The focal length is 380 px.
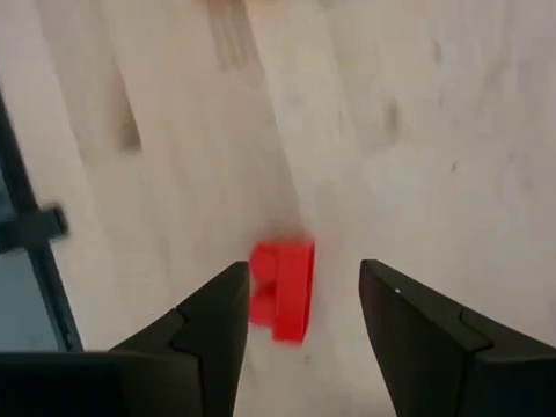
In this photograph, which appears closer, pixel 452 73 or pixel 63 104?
pixel 452 73

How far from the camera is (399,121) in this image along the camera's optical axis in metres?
0.23

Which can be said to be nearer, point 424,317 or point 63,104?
point 424,317

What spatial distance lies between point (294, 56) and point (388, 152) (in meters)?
0.08

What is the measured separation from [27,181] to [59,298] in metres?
0.09

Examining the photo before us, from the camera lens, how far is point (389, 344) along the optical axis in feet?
0.28

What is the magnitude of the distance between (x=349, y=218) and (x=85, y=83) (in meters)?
0.19

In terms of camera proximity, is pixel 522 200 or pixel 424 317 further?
pixel 522 200

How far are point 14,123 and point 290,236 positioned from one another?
8.02 inches

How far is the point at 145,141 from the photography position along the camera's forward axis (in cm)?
24.4

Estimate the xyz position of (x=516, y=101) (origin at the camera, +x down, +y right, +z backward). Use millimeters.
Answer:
(-63, 141, -224)

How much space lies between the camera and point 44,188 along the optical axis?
0.828 feet

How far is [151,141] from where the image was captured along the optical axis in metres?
0.24

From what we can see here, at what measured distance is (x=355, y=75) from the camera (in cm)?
22.9

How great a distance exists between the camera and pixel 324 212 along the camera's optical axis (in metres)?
0.24

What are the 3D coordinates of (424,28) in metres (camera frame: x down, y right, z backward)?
(-0.107, 0.087, -0.223)

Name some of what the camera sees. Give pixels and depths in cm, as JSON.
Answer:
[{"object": "red block", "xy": [282, 290], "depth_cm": 21.6}]

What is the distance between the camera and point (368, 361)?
249 mm
